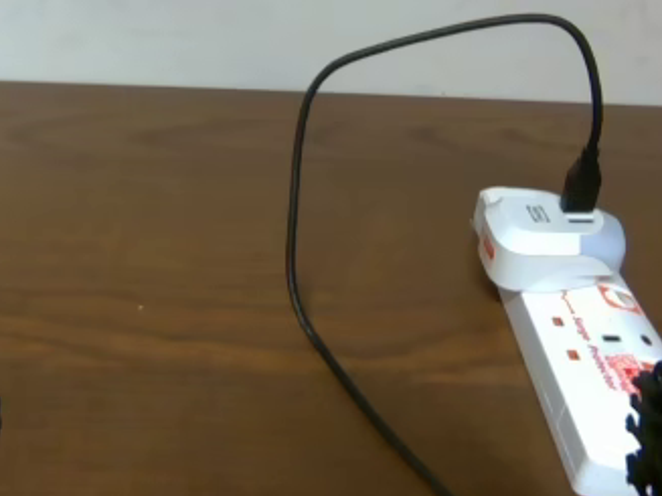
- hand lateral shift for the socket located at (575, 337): 5.2 inches to the right
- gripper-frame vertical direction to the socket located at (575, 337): down
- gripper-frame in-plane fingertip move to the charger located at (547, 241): 4.9 inches to the right, 3.5 inches down
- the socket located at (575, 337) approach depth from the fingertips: 7.2 inches
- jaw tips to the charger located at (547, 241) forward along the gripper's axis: 8.6 inches
